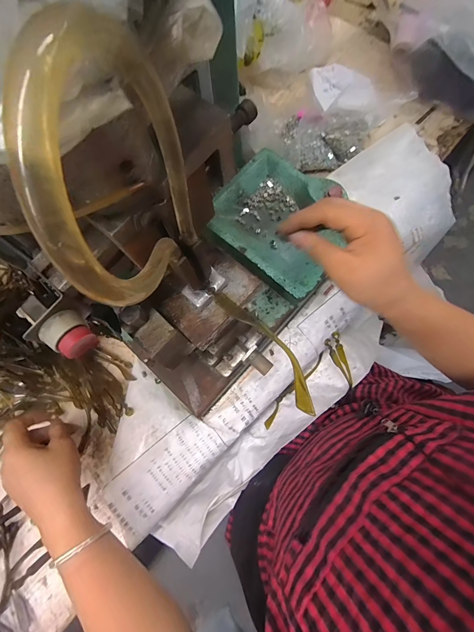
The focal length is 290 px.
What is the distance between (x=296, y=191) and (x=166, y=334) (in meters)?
0.32

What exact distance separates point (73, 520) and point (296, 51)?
32.44 inches

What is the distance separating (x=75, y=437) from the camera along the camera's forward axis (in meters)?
0.42

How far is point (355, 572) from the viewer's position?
0.21 m

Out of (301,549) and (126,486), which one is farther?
(126,486)

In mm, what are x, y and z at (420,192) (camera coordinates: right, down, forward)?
(337, -226, 538)

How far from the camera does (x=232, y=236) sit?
0.41m

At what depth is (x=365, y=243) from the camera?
0.25m

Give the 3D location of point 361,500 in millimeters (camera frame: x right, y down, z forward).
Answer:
(102, 152, 241)

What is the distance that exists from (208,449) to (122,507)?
0.427ft

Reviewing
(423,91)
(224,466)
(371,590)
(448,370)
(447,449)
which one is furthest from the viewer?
(423,91)

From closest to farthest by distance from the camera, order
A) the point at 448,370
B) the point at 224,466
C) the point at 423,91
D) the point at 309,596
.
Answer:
the point at 309,596 → the point at 448,370 → the point at 224,466 → the point at 423,91

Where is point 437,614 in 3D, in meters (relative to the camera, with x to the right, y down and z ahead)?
(0.109, 0.163, 0.160)

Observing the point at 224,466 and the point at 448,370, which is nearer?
the point at 448,370

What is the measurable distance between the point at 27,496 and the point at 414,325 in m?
0.43

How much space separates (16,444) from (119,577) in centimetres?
18.0

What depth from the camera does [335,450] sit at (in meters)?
0.33

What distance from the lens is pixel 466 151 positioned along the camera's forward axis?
1051 mm

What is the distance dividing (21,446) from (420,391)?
578mm

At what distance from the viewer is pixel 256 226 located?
43.7 cm

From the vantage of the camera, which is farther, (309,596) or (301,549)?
(301,549)

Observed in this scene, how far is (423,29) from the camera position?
598mm

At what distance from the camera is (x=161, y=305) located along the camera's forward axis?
267mm
